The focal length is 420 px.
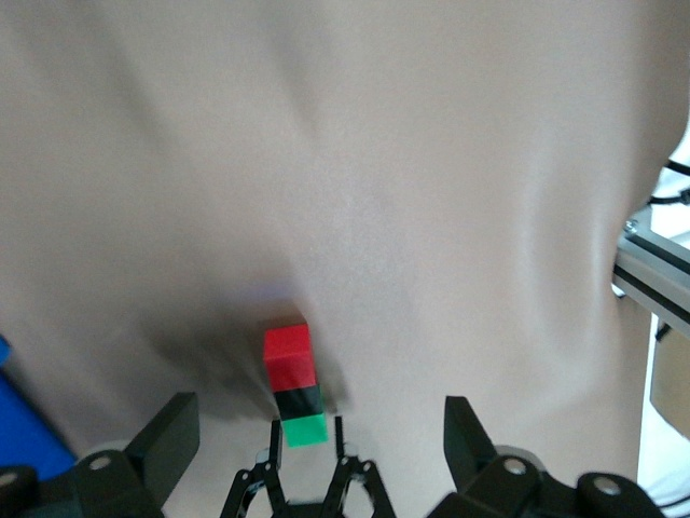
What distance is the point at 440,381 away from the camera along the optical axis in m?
0.392

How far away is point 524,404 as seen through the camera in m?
0.423

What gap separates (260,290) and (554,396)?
0.317 metres

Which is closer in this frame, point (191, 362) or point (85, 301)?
point (85, 301)

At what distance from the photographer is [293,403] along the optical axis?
0.308 m

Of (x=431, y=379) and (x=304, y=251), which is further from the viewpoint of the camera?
(x=431, y=379)

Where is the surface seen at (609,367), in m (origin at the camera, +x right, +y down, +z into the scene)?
(0.259, 0.103, 0.409)

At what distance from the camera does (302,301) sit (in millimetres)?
332

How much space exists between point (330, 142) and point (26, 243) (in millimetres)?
216

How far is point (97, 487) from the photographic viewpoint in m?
0.095

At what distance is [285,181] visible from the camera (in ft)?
0.934

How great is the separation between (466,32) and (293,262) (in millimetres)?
191

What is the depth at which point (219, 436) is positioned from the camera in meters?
0.384

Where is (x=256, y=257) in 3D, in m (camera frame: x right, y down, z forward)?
(-0.068, -0.005, 0.308)

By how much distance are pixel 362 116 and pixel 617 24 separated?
171 mm

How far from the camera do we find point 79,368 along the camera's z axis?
1.086 ft

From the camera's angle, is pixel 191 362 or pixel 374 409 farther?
pixel 374 409

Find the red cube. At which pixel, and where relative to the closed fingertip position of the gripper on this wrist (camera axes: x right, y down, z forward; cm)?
(288,356), offset (-3.1, 0.2, 12.5)
